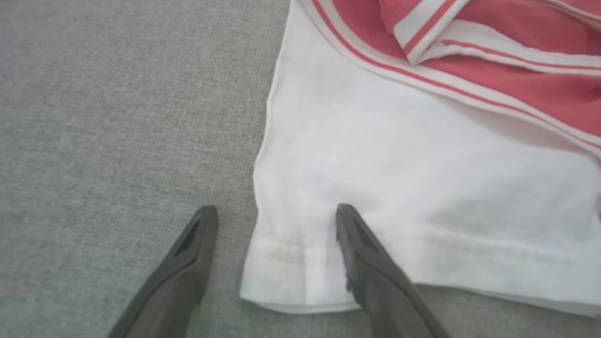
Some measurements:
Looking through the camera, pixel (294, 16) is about 14.5 centimeters away.
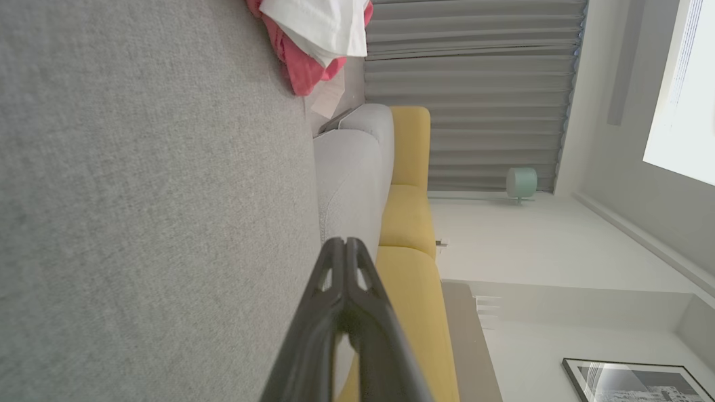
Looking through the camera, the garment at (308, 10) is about 19.3 centimeters away.
